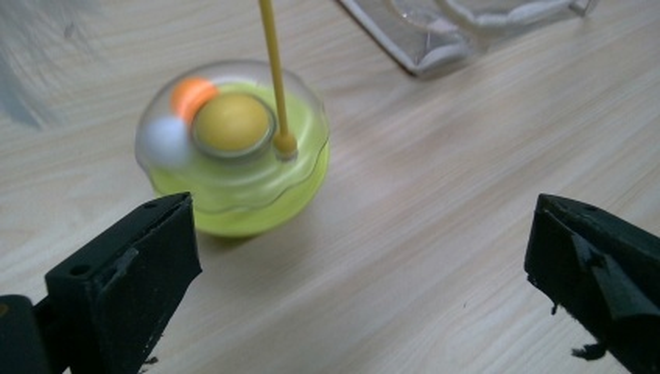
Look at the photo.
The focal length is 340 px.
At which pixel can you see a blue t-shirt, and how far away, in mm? No blue t-shirt in this image
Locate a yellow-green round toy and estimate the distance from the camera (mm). (234, 151), 141mm
